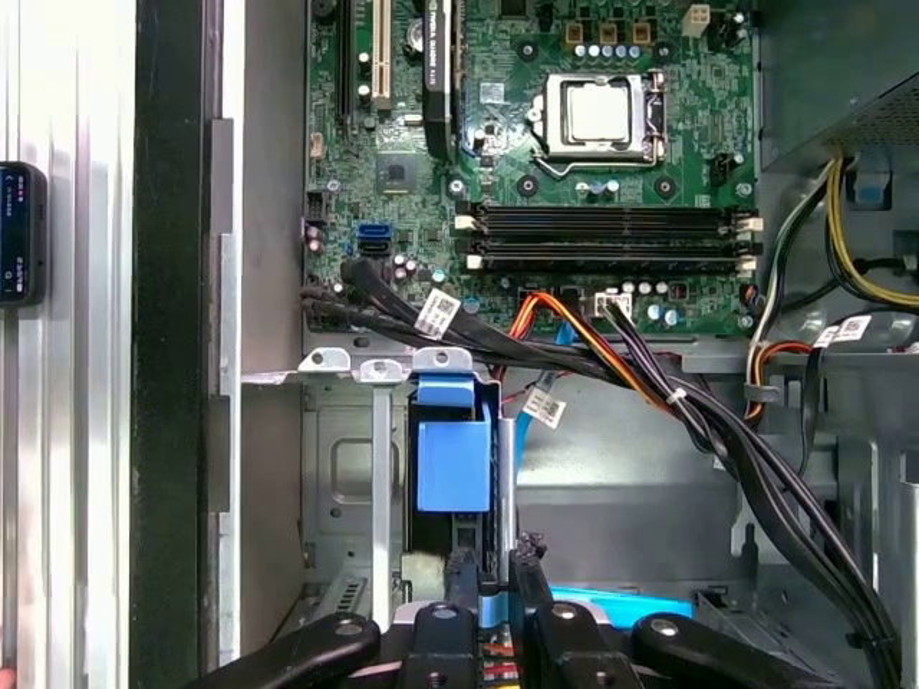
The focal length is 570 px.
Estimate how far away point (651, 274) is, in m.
0.300
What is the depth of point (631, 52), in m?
0.307
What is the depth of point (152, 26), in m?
0.148
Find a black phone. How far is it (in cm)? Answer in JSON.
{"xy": [23, 185], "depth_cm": 30.8}
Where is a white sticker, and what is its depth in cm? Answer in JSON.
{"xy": [438, 312], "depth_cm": 23.5}
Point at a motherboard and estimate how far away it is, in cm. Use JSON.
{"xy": [506, 150], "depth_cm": 30.7}
